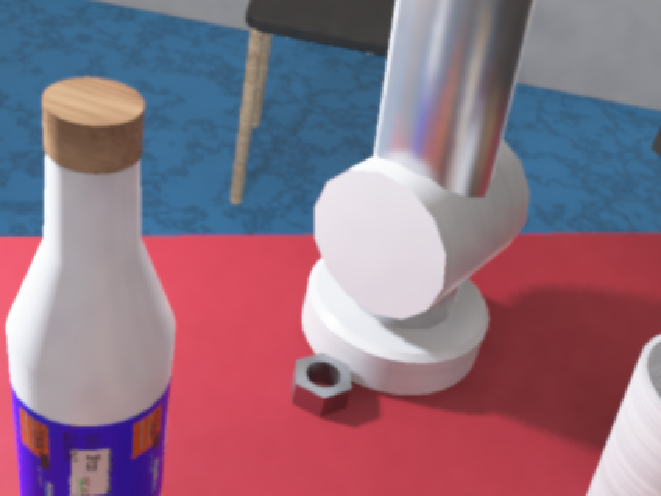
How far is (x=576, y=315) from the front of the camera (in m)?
0.601

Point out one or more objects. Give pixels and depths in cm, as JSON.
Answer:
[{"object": "nut", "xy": [326, 375], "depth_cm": 50.0}, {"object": "bottle", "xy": [91, 351], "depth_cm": 29.0}]

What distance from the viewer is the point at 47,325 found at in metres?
0.288

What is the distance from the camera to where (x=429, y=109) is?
1.390ft

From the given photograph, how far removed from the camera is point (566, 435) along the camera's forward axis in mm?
504

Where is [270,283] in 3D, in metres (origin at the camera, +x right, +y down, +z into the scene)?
(-0.041, 0.024, 0.570)

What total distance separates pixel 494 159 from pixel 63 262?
0.256m

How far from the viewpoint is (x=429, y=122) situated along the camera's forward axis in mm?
427

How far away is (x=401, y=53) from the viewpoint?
1.393ft

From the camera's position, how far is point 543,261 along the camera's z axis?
0.649m

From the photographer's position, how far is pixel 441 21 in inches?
15.74

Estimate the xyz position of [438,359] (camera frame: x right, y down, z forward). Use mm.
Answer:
(64, 66, 491)

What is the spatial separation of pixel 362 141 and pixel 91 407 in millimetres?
2083
